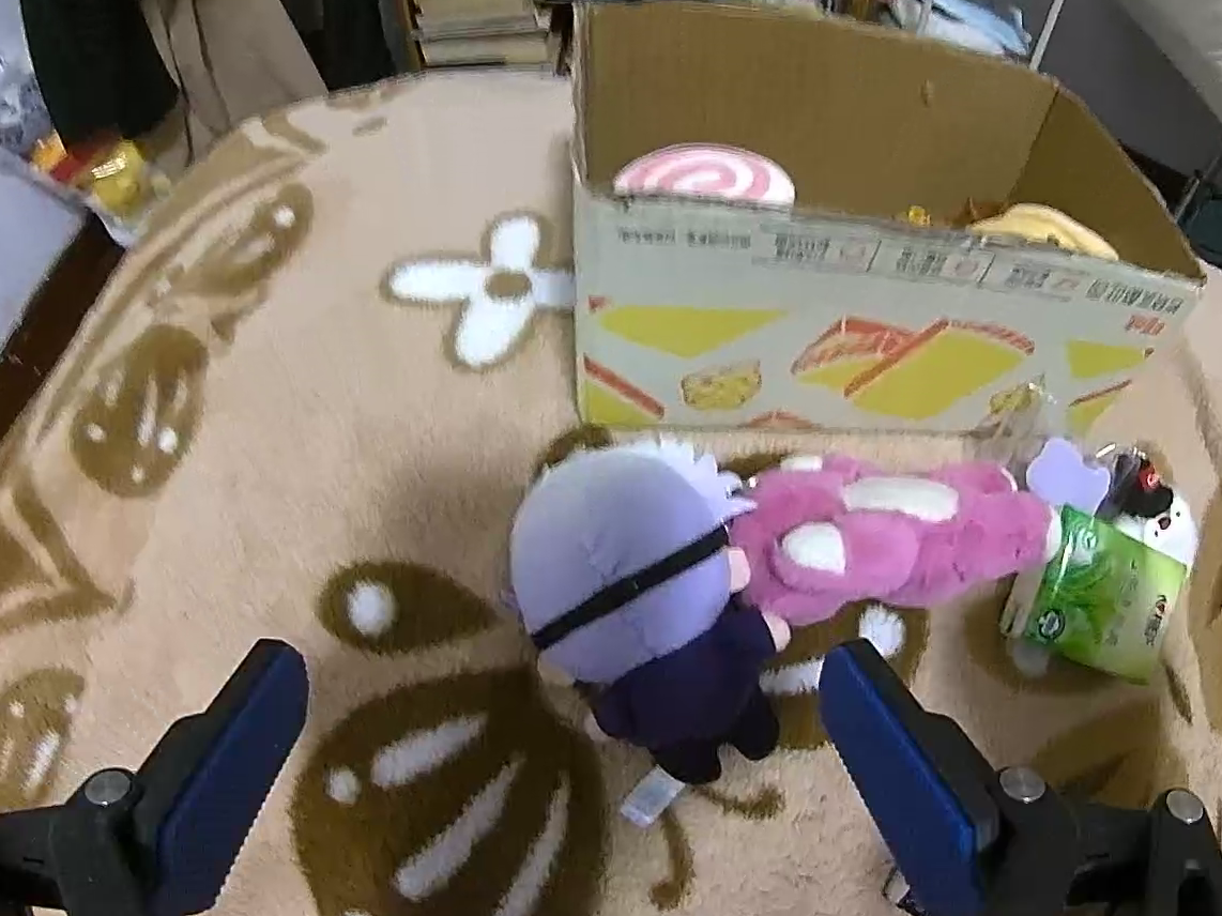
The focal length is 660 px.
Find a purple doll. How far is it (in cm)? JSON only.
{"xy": [624, 567], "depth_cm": 17.7}
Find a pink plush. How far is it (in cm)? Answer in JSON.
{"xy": [826, 538], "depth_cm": 17.5}
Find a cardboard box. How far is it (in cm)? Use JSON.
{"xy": [820, 311], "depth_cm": 18.8}
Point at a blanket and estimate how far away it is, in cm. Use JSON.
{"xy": [308, 403], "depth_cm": 26.7}
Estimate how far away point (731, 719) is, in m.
0.18
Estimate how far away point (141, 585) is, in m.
0.23
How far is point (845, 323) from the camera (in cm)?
19.2
